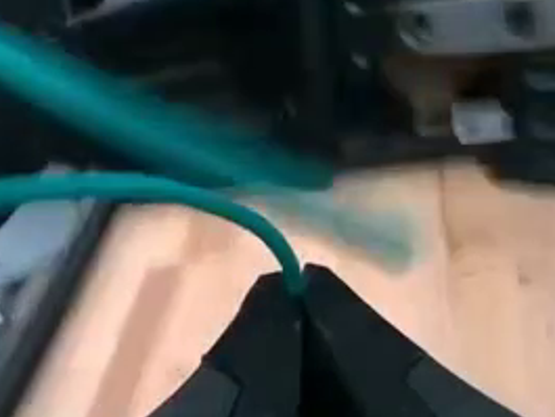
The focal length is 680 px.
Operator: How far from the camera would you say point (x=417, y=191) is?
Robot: 48.3 centimetres.
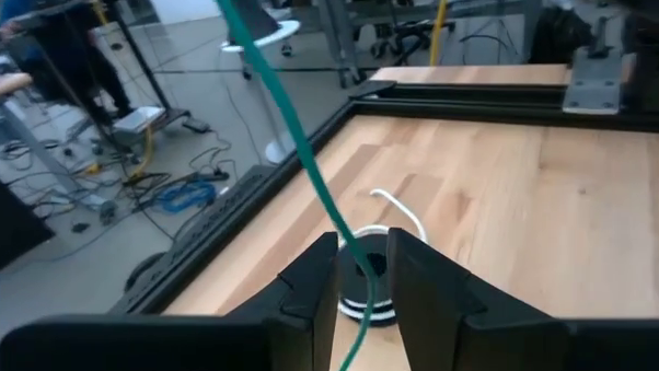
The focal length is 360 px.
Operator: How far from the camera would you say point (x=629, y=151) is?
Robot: 34.9 centimetres.
